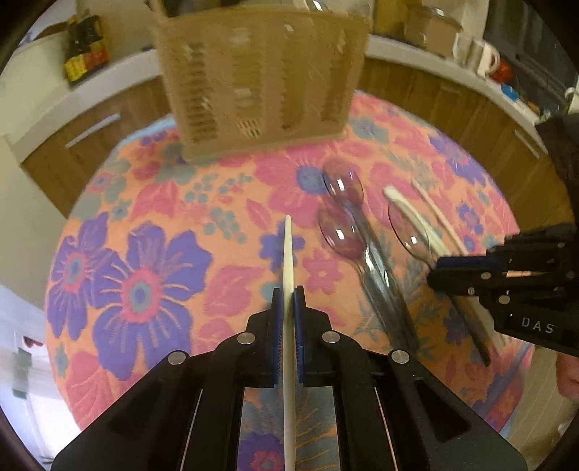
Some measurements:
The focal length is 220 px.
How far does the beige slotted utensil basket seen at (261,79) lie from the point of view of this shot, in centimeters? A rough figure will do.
Approx. 15 cm.

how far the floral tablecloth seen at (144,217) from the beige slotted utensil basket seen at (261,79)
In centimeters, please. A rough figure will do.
Approx. 16 cm.

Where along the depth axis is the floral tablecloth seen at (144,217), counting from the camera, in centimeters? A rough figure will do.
Approx. 17 cm.

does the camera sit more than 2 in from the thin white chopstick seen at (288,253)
Yes.

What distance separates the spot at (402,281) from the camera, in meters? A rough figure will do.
Approx. 0.15 m.

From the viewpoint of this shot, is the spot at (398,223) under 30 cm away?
Yes.

